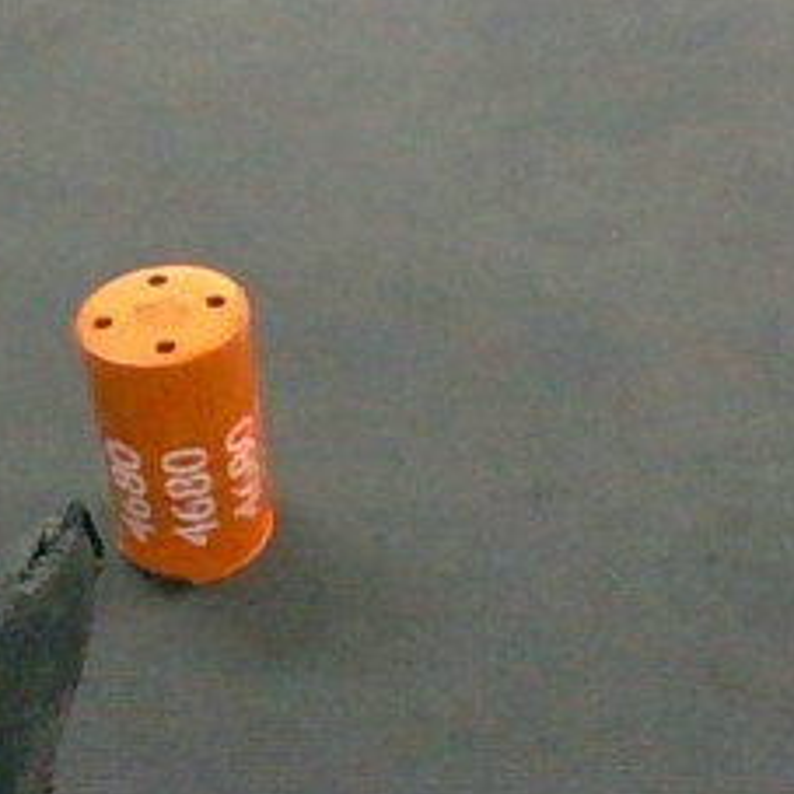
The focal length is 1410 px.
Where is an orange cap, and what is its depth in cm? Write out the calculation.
Pixel: (183, 428)
Endpoints: (152, 268), (214, 581)
Apparent size = sqrt((214 - 152)**2 + (581 - 268)**2) = 319 px
Real size ~ 8.9 cm
Depth = focal length * real size / apparent size = 1410 * 8.9 / 319 = 39.3 cm
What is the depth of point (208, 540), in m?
0.385
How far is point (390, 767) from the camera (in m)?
0.345
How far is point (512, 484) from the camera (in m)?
0.431
